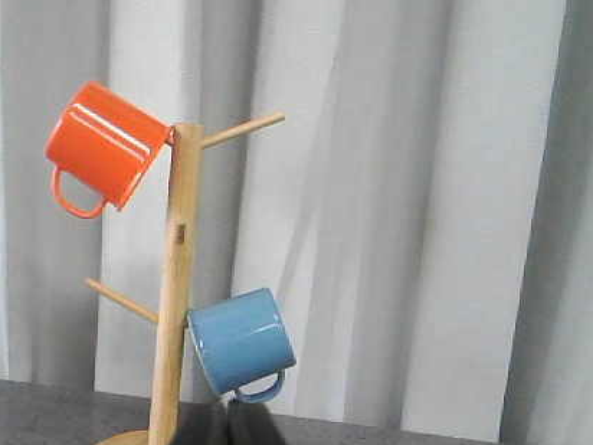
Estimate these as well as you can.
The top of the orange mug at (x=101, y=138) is 298 millimetres above the table.
